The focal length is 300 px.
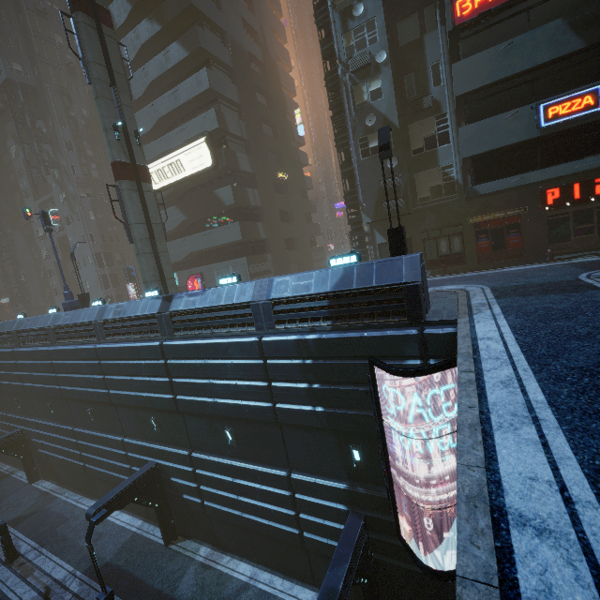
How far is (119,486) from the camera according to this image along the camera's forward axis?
15555mm

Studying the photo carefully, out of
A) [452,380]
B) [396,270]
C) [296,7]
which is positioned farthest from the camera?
[296,7]

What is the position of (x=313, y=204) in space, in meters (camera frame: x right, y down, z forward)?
(1.76, -12.30, 38.78)

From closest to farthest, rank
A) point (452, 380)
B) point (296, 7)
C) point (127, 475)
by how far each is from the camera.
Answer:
point (452, 380), point (127, 475), point (296, 7)

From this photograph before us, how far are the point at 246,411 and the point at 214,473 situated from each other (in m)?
4.84

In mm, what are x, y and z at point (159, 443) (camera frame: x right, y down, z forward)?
(-7949, 8162, 17016)

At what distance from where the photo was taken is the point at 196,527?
1705cm

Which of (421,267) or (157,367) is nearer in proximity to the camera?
(421,267)

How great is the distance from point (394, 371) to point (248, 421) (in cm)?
783

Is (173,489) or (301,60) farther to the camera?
(301,60)

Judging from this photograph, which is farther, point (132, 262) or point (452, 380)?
point (132, 262)

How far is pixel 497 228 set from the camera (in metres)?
18.1

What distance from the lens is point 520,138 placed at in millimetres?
14320

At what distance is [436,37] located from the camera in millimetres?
17375

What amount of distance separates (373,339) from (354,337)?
2.04 ft

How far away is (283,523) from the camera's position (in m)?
13.4

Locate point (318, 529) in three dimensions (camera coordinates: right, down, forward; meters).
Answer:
(0.76, 9.54, 12.49)

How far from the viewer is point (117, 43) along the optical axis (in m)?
18.5

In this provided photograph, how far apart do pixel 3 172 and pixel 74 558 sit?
181ft

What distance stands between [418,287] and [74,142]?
5015cm

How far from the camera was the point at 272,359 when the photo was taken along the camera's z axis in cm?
1191

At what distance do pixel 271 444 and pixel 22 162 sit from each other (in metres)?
56.1

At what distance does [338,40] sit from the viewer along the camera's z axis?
18375 mm
